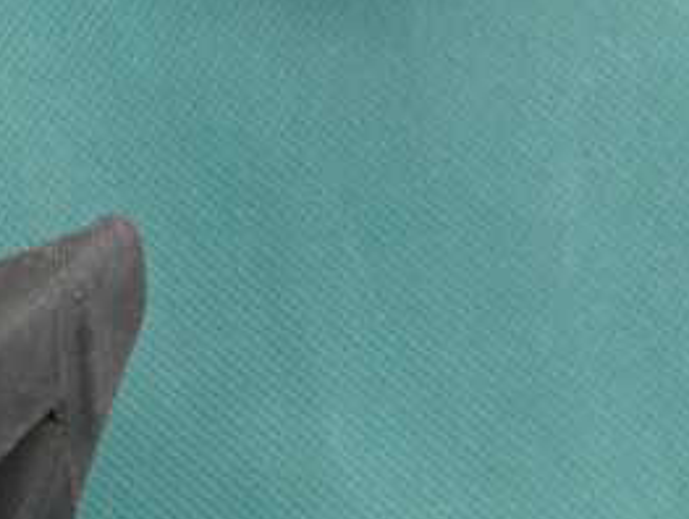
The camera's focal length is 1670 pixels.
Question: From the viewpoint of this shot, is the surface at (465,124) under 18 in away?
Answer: Yes

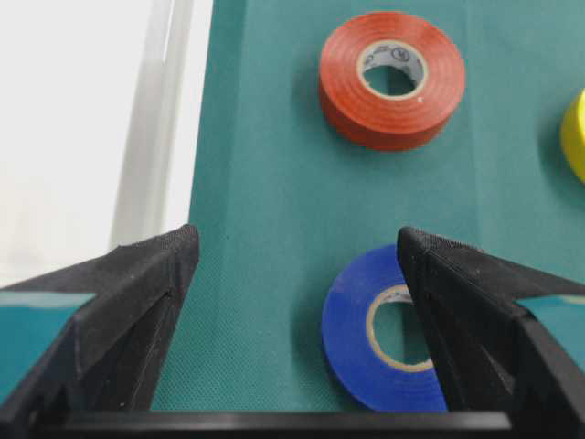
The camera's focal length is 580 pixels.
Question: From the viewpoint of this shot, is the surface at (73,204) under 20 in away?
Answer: Yes

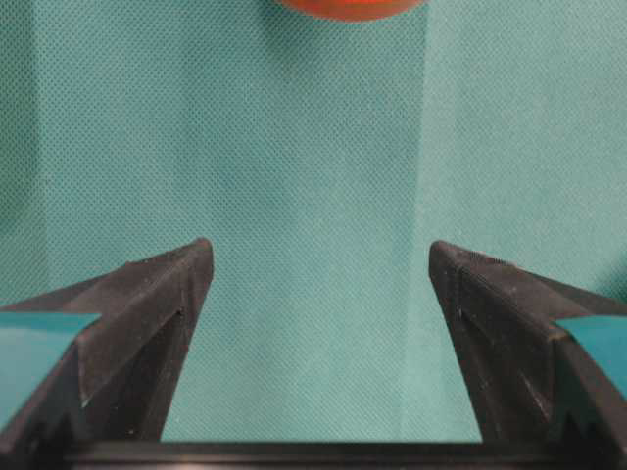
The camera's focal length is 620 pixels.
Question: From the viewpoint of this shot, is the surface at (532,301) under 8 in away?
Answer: Yes

